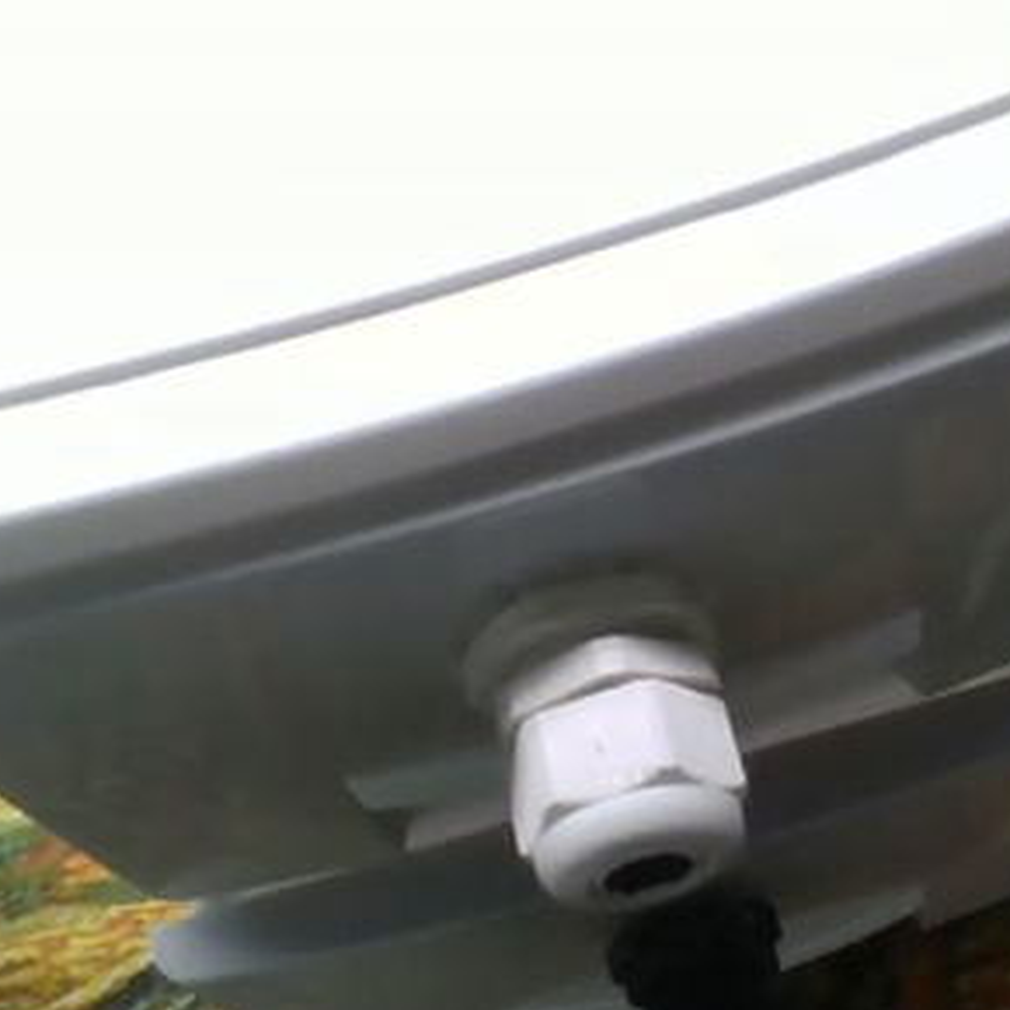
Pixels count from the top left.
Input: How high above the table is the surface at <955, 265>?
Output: 195 mm
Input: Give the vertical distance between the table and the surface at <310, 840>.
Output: 116 mm
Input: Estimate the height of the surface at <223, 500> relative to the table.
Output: 196 mm
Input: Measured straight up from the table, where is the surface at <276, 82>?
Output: 202 mm
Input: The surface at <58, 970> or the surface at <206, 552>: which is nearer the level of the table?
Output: the surface at <58, 970>
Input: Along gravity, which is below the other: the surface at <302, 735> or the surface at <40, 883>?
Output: the surface at <40, 883>
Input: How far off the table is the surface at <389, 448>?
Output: 196 mm
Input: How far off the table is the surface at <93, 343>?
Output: 202 mm
